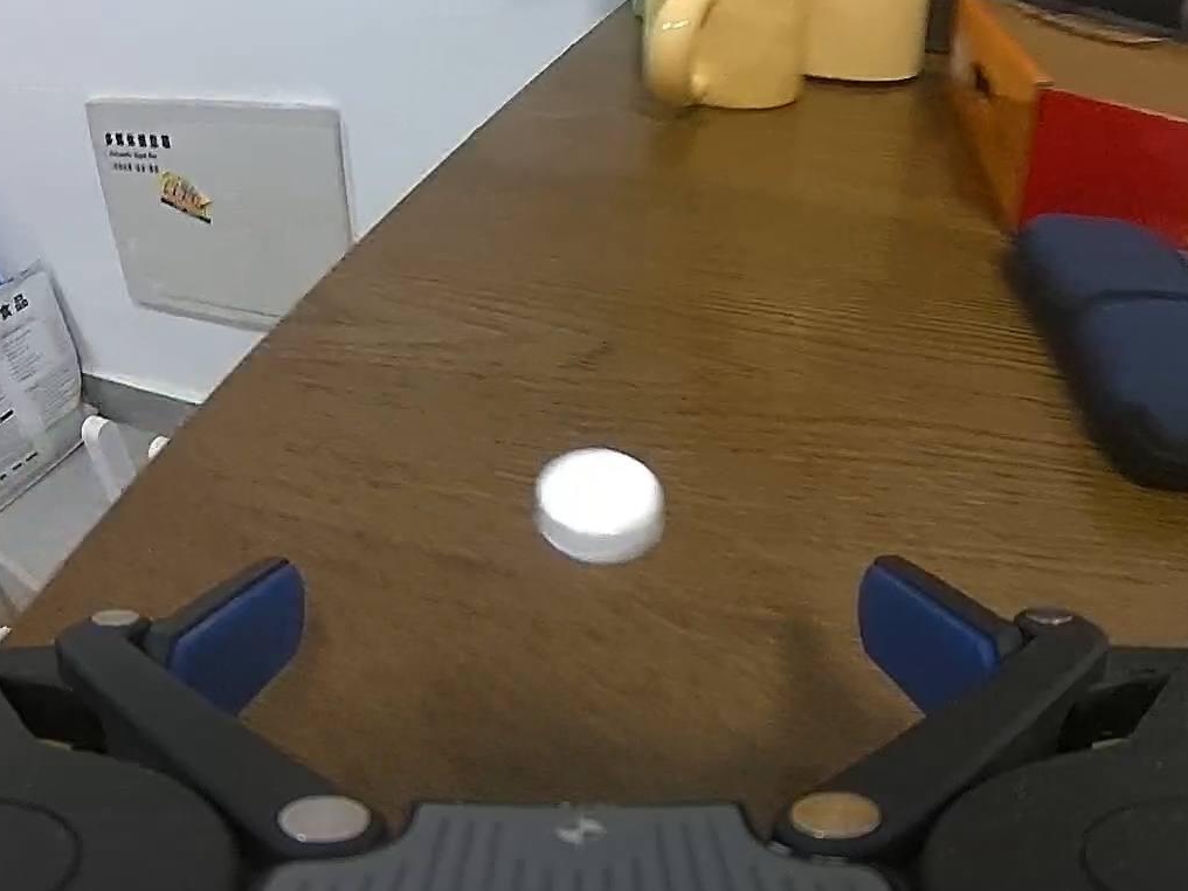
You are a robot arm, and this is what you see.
Query: Which is longer when measured in real life, the smooth pale cap near [598, 499] or the yellow mug?
Result: the yellow mug
Query: Which way in the image, up or down, should the robot move the yellow mug to put it at the smooth pale cap near [598, 499]?
Result: down
Query: To be at the yellow mug, must the red cardboard box near [1078, 115] go farther from the camera or closer to it?
Result: farther
Query: Where is the red cardboard box near [1078, 115] relative to the smooth pale cap near [598, 499] in the image, left or right?
Result: right
